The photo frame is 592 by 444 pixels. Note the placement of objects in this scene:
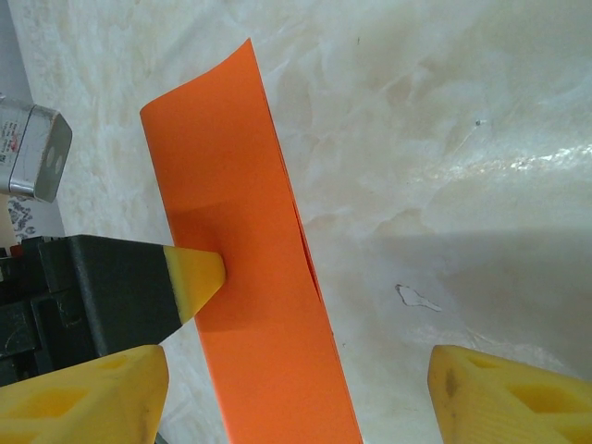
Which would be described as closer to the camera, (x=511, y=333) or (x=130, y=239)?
(x=511, y=333)

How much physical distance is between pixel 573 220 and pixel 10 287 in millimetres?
192

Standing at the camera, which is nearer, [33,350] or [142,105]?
[33,350]

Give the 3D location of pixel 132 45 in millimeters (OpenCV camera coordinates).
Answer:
(-115, -127, 254)

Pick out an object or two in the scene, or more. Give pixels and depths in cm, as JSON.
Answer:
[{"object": "paper", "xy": [259, 305], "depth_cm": 18.5}]

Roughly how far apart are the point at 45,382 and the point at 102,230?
0.395 metres

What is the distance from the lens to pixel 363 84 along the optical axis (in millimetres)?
122

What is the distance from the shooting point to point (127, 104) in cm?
28.4

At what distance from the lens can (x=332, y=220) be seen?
5.72 inches

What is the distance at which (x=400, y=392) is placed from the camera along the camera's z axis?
0.450 ft

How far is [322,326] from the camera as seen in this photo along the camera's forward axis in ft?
0.530

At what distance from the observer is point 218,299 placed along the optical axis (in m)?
0.204

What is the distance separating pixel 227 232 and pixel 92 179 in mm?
291

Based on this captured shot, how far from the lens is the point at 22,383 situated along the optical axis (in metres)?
0.071

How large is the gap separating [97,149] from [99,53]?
99 millimetres

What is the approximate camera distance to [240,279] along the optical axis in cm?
19.1

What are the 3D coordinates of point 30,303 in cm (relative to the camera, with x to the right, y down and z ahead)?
(-10.1, 2.9, 13.6)

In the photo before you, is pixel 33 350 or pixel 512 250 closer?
pixel 512 250
